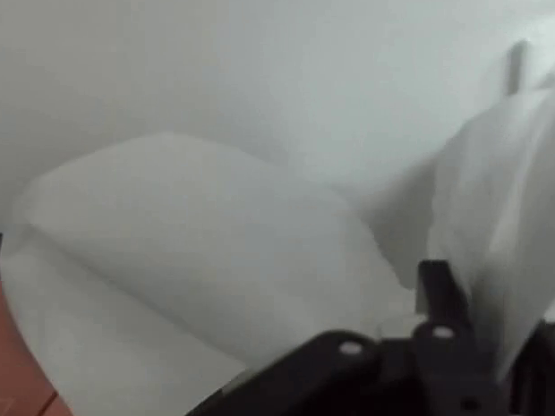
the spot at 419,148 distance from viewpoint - 9.2 inches
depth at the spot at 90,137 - 10.2 inches
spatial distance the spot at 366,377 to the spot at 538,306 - 1.6 inches
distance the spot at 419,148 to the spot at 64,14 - 5.2 inches
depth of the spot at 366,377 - 4.5 inches
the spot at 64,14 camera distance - 9.4 inches
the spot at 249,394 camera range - 4.2 inches
